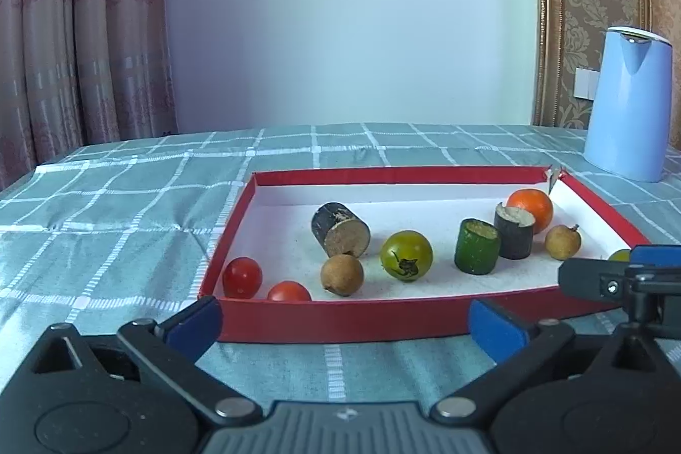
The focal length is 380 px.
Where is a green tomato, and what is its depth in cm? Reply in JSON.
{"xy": [406, 254], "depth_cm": 23.5}
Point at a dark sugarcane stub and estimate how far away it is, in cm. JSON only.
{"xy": [338, 228], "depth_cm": 25.4}
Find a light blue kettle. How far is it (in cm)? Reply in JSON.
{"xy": [628, 130], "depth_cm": 43.6}
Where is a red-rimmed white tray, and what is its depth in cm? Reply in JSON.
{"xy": [268, 228], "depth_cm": 31.2}
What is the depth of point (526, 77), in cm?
102.5
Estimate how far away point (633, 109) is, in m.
0.423
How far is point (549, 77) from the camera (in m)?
0.909
